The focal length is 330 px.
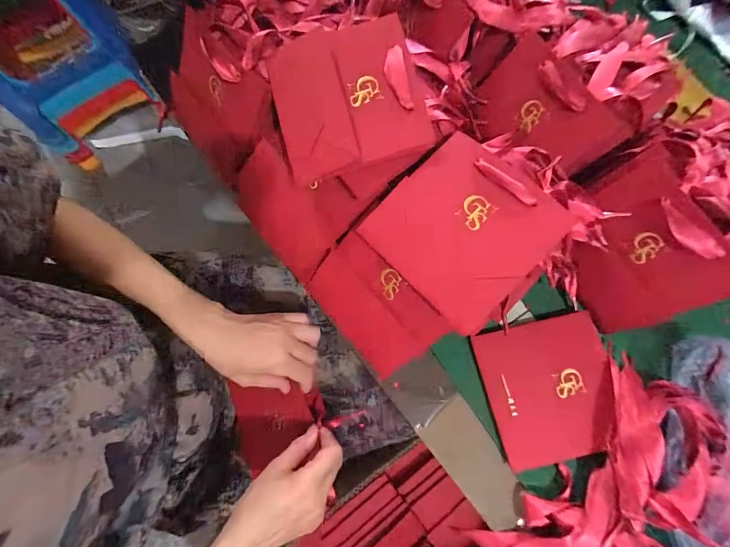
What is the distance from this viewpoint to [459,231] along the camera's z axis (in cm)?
30.4

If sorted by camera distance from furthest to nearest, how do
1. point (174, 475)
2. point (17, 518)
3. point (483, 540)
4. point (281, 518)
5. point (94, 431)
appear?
point (174, 475) → point (483, 540) → point (281, 518) → point (94, 431) → point (17, 518)

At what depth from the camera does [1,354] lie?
20.7cm

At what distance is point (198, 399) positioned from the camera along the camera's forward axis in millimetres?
409

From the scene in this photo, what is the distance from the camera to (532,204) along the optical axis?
29.3 centimetres

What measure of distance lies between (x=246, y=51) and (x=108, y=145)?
2.897 ft

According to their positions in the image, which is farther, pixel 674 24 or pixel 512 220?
pixel 674 24

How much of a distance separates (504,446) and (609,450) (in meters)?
0.101

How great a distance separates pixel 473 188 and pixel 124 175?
104.3cm

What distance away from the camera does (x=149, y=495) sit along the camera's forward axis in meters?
0.354

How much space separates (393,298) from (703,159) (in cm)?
31.7

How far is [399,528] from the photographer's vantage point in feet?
1.862

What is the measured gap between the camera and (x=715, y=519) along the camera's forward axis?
0.297 m

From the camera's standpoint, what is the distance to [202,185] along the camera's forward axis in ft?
3.139

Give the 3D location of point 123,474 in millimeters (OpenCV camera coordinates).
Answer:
(-205, 170, 276)

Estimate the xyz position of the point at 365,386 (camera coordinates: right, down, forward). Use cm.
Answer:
(0.1, 14.3, 41.2)

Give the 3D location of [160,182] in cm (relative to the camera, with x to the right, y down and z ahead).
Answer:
(-60.5, -27.0, 96.6)

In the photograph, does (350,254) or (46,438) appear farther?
(350,254)

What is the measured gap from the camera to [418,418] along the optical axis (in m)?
0.354

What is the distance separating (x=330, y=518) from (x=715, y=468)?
0.512 meters

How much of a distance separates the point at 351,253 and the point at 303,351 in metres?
0.120

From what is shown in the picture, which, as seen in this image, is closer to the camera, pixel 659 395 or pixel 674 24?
pixel 659 395

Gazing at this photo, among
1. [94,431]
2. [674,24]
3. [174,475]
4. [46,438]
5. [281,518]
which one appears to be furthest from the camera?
[674,24]
